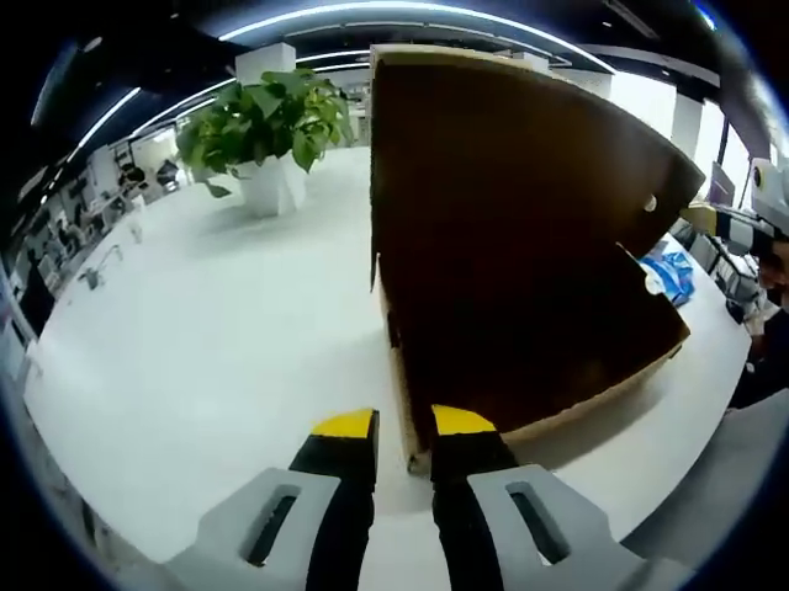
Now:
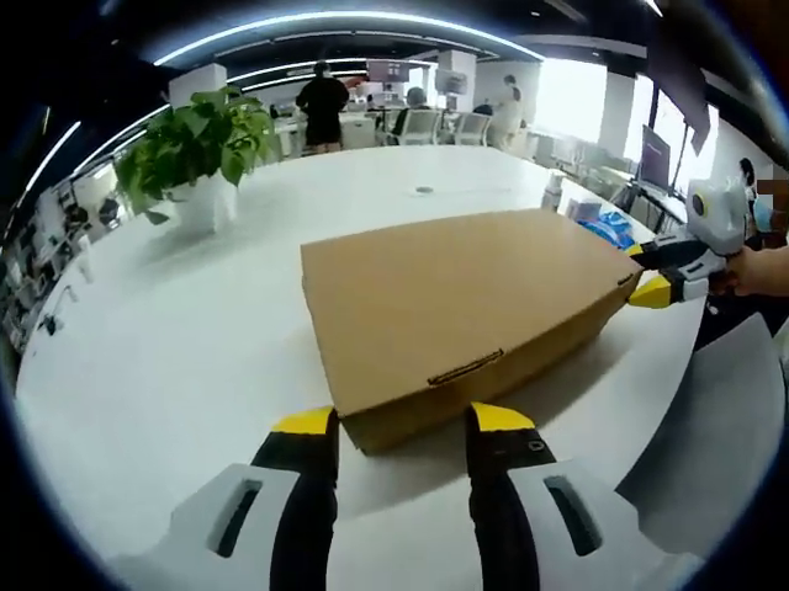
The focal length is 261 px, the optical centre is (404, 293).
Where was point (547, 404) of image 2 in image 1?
[579, 446]
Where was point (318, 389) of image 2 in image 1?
[377, 399]
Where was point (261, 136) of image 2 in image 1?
[335, 121]
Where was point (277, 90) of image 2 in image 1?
[347, 74]
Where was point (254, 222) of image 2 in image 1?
[322, 209]
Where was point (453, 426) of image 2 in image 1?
hidden
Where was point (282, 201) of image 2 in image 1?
[353, 190]
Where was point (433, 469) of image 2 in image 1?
hidden
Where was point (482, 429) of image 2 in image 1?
on the gripper
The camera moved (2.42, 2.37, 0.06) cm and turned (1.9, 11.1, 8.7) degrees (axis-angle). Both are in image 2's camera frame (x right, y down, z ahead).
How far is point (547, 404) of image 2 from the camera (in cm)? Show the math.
In image 1: (579, 446)
Lens distortion: too large to triangulate
Depth by eye ≈ 19.1 cm
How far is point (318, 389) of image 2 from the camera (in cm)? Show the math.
In image 1: (377, 399)
Lens distortion: too large to triangulate
Depth by eye ≈ 20.4 cm
